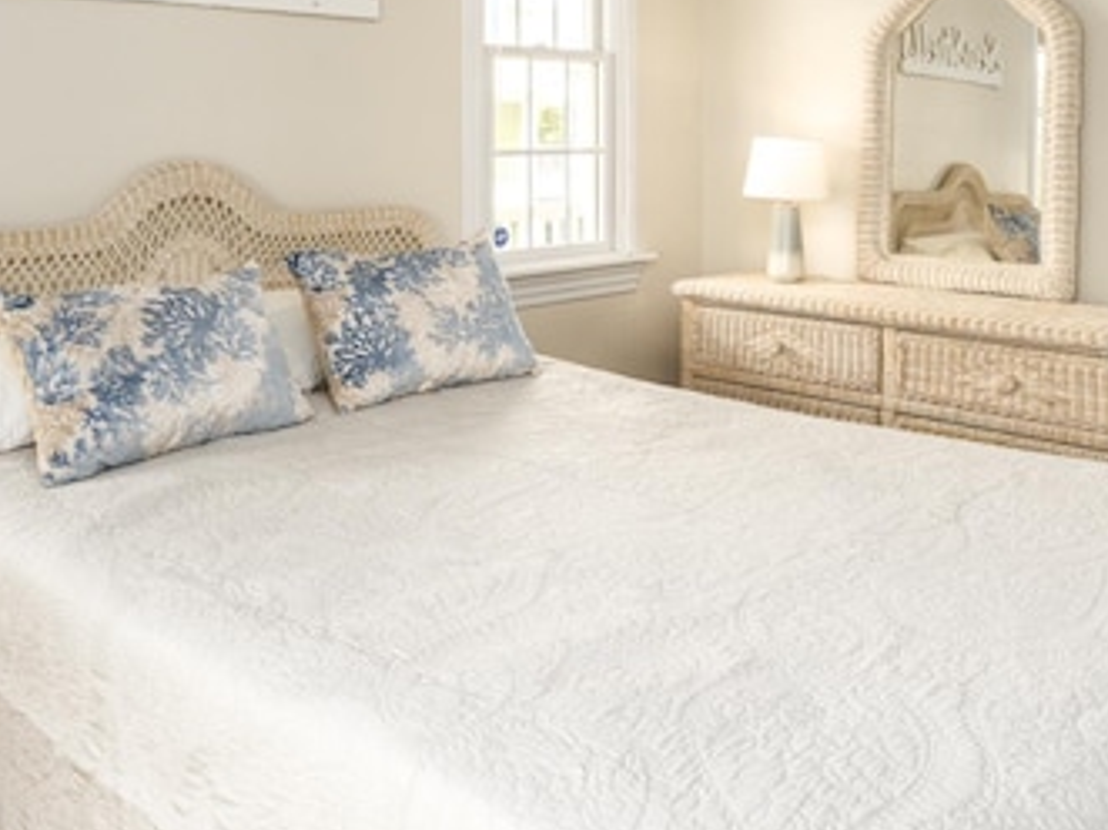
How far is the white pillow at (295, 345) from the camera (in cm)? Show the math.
Edge pixels: (277, 287), (312, 393)
True size ≈ 24.9 cm
Size in the image = √((312 − 277)² + (393 − 287)²) = 112 px
Focal length ≈ 1310 px
Depth = focal length × true size / size in the image = 1310 × 24.9 / 112 = 291.2 cm
